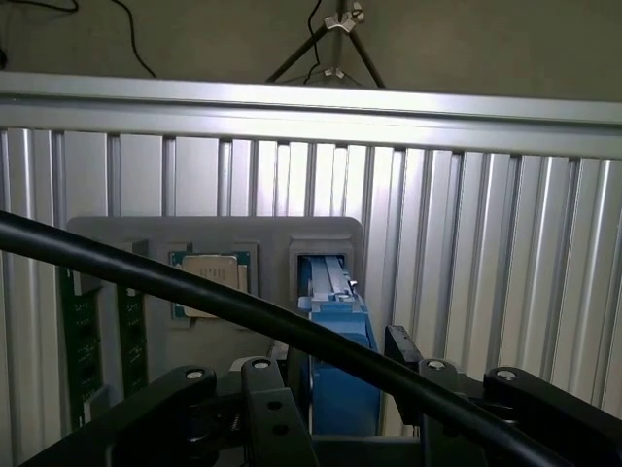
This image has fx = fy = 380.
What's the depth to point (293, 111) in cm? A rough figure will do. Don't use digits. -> twenty-six centimetres
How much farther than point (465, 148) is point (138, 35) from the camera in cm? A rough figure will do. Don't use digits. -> eighty-two centimetres
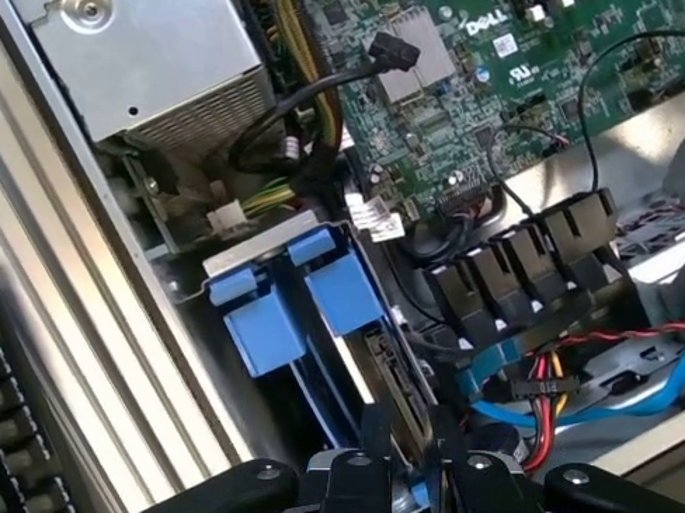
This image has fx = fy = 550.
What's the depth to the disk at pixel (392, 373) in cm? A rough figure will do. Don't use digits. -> twenty-one centimetres
